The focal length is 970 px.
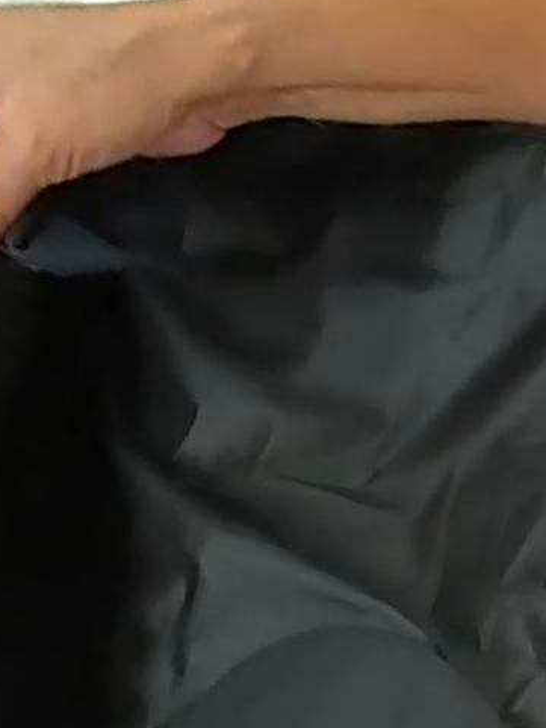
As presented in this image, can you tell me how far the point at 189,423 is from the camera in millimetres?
476

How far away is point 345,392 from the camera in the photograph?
46.9 centimetres

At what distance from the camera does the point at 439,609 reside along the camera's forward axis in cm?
40.8

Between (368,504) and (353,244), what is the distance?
0.130 m

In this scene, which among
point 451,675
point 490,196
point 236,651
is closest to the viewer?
point 451,675

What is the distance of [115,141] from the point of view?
0.330m

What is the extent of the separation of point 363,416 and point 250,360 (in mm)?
62

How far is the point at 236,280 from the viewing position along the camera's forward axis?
491mm

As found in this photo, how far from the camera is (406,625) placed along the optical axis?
388 mm

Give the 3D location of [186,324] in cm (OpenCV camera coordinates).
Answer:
(-4.1, -1.8, 48.0)

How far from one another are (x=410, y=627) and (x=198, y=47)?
0.229 meters

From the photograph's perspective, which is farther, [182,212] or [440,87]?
[182,212]

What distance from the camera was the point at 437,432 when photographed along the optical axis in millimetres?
454

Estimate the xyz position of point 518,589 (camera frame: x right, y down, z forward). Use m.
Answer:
(0.099, 0.090, 0.375)

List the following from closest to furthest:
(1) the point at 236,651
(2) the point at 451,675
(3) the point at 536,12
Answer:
(3) the point at 536,12 < (2) the point at 451,675 < (1) the point at 236,651

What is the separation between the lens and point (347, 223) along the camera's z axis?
19.34 inches

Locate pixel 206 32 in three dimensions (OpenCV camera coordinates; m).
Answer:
(-0.020, -0.101, 0.325)

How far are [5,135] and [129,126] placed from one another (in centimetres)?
3.9

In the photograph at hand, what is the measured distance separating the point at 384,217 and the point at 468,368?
0.285 feet

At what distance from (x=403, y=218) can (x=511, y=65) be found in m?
0.154

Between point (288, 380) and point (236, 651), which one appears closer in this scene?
point (236, 651)

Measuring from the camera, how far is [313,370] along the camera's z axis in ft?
1.556
